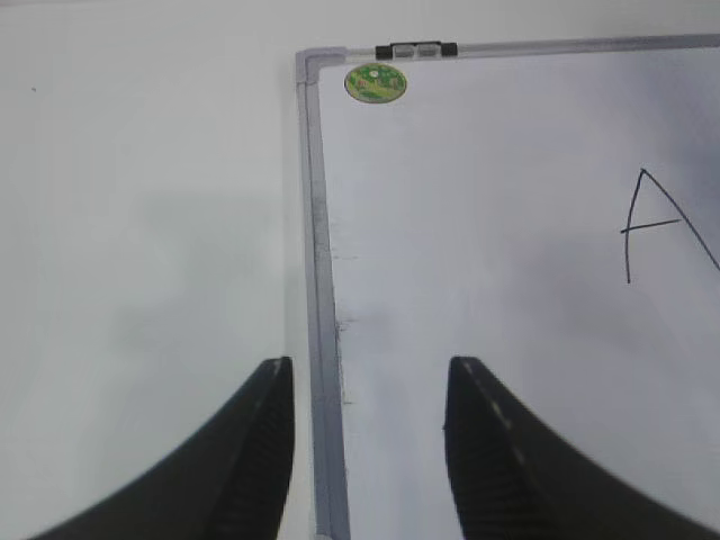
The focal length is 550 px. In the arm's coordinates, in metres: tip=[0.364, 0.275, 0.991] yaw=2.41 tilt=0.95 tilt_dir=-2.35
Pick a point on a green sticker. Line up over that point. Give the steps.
Green sticker: pixel (371, 83)
Going straight down, the gripper lands at: (341, 532)
Error right in the picture ≈ 0.018 m
Error up in the picture ≈ 0.360 m
Picture right, in the arm's axes = (cos(yaw), sin(yaw)) = (cos(2.41), sin(2.41)) = (-0.744, 0.668)
Picture up, in the arm's axes = (-sin(yaw), cos(yaw)) = (-0.668, -0.744)
Move = error right · picture right + error up · picture up = 0.018 · (-0.744, 0.668) + 0.360 · (-0.668, -0.744) = (-0.254, -0.256) m
Goal = tip + move = (0.364, 0.275) + (-0.254, -0.256) = (0.110, 0.019) m
Distance to move = √((-0.254)² + (-0.256)²) = 0.361 m
Lined up before the move (within 0.02 m)? 0.361 ≥ 0.02, so no
